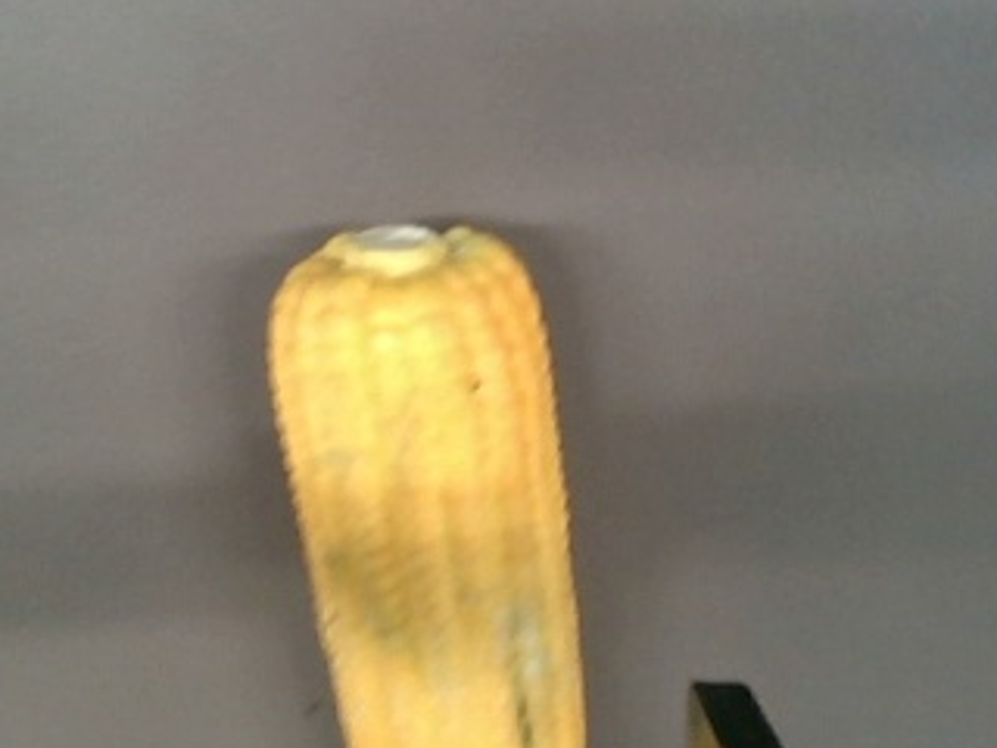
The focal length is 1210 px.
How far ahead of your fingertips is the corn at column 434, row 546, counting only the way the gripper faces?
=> 4.3 centimeters
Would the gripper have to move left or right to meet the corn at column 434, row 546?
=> Right
